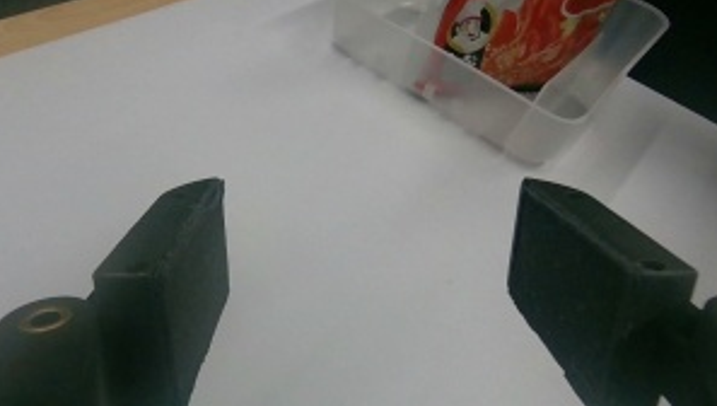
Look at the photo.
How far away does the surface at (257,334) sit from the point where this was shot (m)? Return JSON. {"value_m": 0.269}
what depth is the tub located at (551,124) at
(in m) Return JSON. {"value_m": 0.380}
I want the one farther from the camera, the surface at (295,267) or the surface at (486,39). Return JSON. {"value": "surface at (486,39)"}
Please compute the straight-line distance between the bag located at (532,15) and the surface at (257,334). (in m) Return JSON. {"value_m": 0.309}
